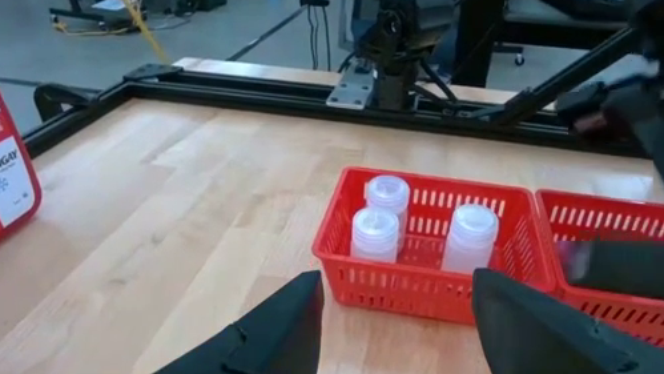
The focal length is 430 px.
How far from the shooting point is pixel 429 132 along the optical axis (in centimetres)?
53.8

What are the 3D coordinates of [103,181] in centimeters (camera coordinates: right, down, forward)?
(-22.8, -0.5, 44.4)

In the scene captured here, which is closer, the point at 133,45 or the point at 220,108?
the point at 220,108

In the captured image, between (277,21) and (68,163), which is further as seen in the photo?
(277,21)

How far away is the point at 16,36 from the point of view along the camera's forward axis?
3649 millimetres

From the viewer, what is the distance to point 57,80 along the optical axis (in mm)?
2891

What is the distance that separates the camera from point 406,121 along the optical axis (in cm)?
54.2

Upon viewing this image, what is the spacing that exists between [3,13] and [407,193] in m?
5.147

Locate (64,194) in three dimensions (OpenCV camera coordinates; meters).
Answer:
(-0.254, 0.008, 0.424)

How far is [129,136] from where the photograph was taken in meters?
0.524

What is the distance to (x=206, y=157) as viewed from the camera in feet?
1.588

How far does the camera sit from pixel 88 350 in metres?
0.280

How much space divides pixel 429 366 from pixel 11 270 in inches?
12.63

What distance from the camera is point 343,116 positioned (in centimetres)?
55.6

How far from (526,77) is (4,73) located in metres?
3.380

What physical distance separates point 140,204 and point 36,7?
16.745 ft

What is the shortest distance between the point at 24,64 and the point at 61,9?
1087mm

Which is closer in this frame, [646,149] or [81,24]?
[646,149]

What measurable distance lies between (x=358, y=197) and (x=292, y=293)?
0.880 feet

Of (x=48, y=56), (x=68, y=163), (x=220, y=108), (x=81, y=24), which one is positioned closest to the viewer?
(x=68, y=163)

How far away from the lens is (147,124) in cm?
55.1

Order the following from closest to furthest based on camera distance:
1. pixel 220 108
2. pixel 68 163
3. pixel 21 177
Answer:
pixel 21 177, pixel 68 163, pixel 220 108

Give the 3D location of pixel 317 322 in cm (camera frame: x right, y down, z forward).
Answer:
(-0.3, 3.0, 9.4)
